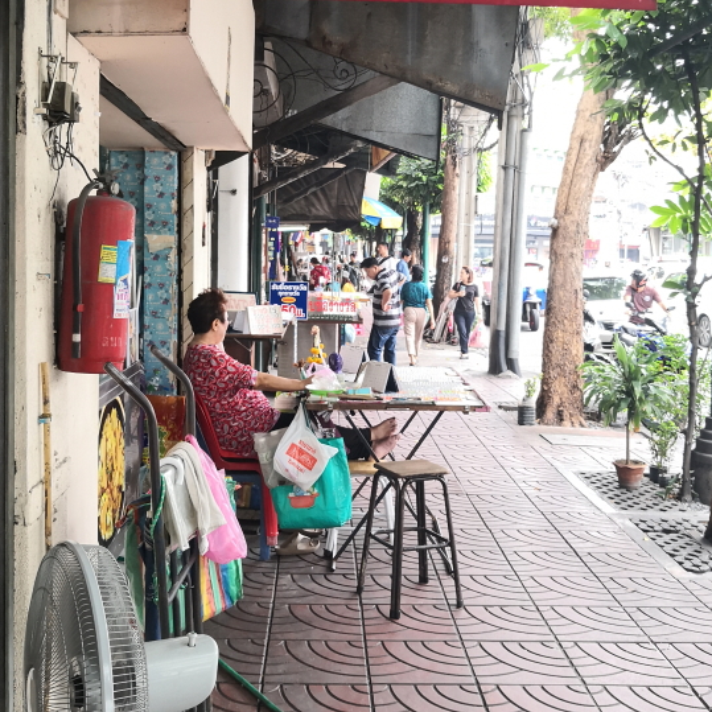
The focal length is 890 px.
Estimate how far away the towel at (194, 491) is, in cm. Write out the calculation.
Endpoints: (178, 442), (203, 554)
True size ≈ 31.0 cm
Size in the image = √((203 − 178)² + (554 − 442)²) = 115 px
Distance = focal length × true size / size in the image = 890 × 31.0 / 115 = 239.9 cm
